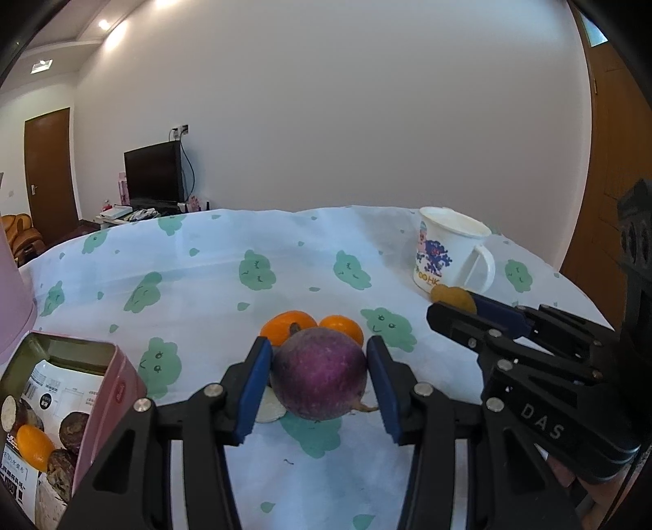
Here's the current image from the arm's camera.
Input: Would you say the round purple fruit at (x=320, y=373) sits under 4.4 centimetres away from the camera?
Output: no
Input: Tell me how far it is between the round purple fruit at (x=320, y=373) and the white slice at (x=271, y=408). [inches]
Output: Approximately 3.3 inches.
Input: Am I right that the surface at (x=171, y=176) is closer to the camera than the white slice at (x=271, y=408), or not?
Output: no
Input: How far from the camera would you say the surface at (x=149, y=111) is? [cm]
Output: The surface at (x=149, y=111) sits about 132.1 centimetres away.
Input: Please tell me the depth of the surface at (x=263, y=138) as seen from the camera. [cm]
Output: Maybe 121.3 centimetres.
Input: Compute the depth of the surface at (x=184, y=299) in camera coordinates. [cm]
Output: 24.6 centimetres from the camera.
